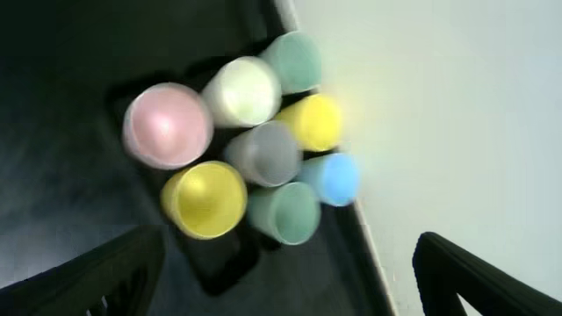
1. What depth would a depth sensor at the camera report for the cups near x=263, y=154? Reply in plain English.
I'd say 37.4 centimeters.
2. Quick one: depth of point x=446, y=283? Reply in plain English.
7.2 centimeters, roughly.
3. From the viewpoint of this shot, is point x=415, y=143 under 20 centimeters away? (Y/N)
N
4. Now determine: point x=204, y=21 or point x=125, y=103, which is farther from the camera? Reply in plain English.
point x=204, y=21
